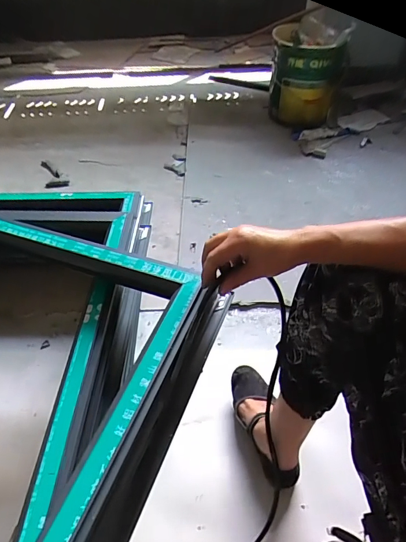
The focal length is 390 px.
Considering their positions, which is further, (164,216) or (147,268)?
(164,216)

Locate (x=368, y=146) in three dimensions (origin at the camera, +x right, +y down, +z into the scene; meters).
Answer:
(0.657, -0.494, 1.556)

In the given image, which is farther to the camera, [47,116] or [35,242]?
[47,116]

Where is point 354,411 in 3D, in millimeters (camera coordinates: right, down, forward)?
(189, 175, 488)

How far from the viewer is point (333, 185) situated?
1.408 m

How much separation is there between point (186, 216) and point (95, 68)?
4.604 ft

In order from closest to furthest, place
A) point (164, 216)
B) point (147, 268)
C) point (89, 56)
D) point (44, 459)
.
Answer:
point (44, 459) < point (147, 268) < point (164, 216) < point (89, 56)

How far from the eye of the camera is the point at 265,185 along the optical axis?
141.1 cm

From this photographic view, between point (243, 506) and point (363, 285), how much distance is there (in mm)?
551

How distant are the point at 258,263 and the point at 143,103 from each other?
1.657 m

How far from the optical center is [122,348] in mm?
654

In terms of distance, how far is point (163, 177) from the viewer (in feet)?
4.928

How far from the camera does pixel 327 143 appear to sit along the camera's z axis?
1569 mm

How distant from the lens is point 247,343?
3.343 ft

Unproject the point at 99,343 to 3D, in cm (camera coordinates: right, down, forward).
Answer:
(-15.0, 10.5, 56.8)

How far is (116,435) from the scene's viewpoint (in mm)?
405

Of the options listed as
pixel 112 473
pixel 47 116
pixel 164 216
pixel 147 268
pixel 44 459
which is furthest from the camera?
pixel 47 116

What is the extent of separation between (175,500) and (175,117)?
1536 millimetres

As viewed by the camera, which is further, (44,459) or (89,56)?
(89,56)

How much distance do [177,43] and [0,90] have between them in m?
1.001

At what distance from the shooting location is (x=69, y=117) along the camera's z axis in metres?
1.891

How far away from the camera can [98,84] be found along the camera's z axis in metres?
2.117

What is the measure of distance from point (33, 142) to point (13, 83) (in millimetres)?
779
